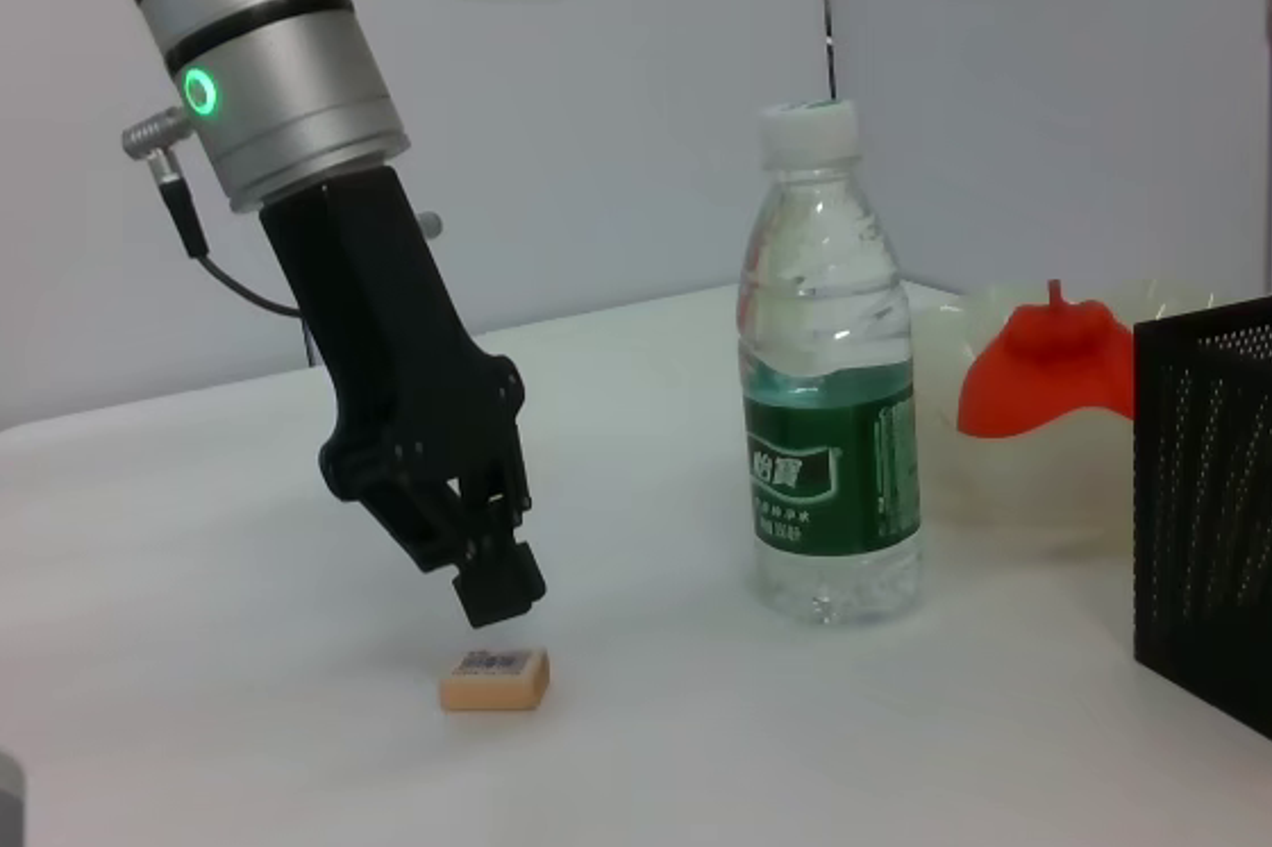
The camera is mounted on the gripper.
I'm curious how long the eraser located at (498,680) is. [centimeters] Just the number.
3.4
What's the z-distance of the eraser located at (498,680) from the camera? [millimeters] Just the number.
438
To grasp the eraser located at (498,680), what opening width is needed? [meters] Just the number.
0.020
